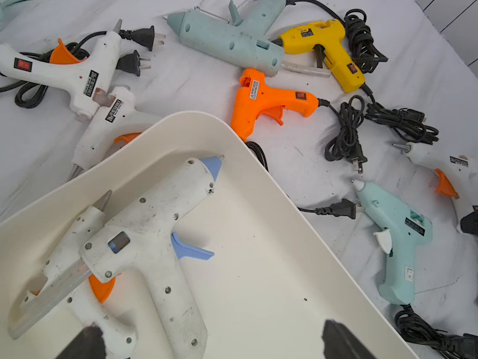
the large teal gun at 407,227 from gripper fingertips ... 36 centimetres
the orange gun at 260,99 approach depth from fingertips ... 31 centimetres
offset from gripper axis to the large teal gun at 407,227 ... right 24 centimetres, then down 13 centimetres
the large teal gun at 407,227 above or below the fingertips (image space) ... above
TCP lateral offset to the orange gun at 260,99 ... right 7 centimetres
